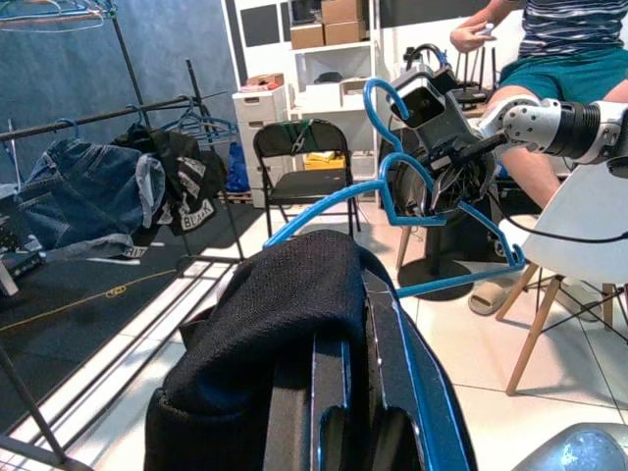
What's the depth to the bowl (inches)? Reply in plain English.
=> I'd need a view that shows the bowl, and this one doesn't.
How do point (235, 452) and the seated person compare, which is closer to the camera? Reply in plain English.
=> Out of point (235, 452) and the seated person, closest to the camera is point (235, 452).
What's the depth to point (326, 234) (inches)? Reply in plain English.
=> From the viewpoint of this photo, point (326, 234) is 4.2 inches away.
